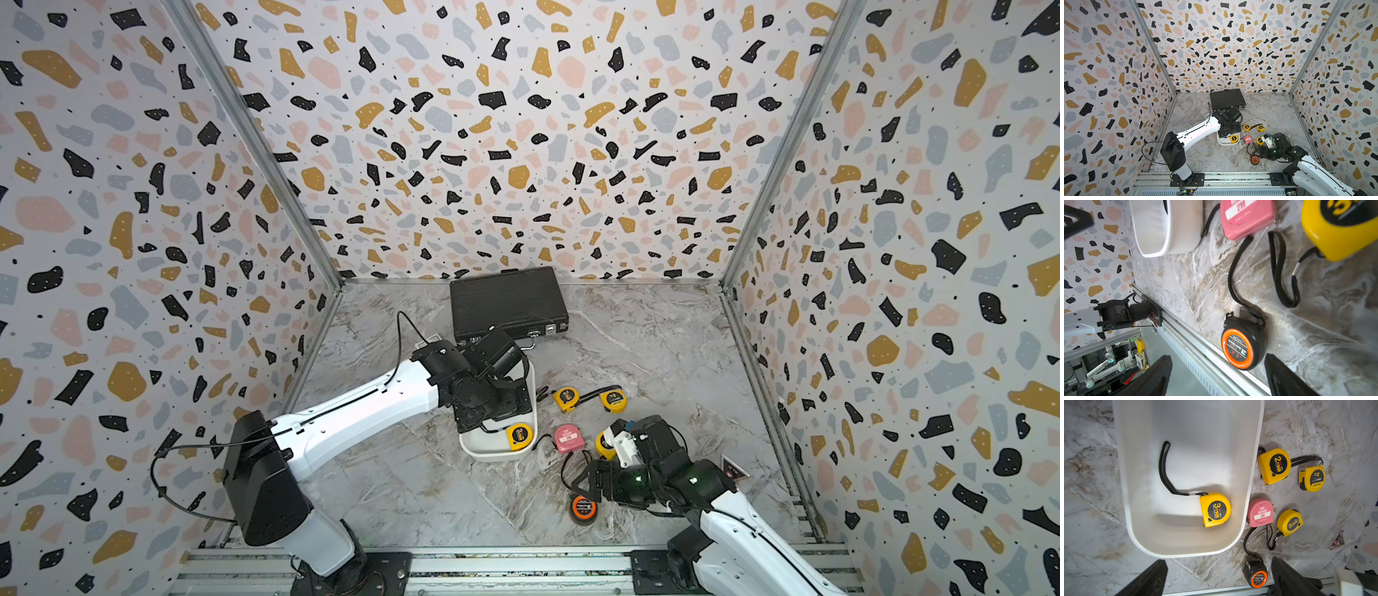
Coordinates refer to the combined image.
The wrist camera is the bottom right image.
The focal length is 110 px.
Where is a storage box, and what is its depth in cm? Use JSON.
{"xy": [1183, 553], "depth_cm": 17.0}
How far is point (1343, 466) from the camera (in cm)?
29.1
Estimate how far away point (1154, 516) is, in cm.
19.9
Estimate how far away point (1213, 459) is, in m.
0.20
